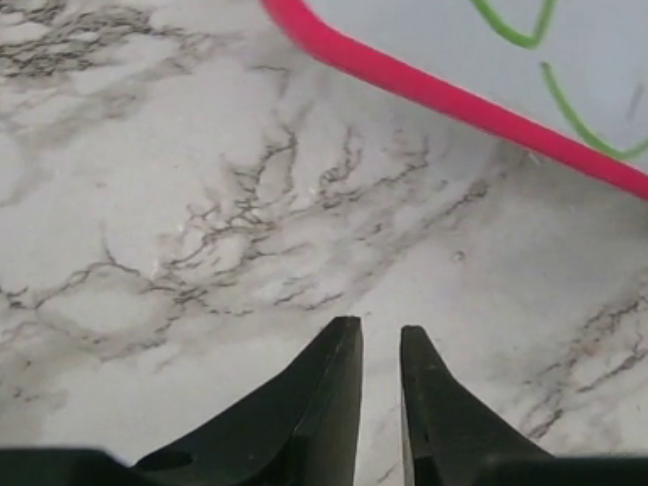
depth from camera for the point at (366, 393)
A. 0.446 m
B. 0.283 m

B.

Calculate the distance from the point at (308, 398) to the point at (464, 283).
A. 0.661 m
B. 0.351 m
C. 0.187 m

C.

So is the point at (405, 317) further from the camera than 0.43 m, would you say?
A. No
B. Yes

A.

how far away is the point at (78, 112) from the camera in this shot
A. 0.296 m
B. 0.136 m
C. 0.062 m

A.

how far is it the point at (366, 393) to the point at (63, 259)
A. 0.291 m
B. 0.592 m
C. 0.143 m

C.

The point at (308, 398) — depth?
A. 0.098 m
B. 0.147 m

A.

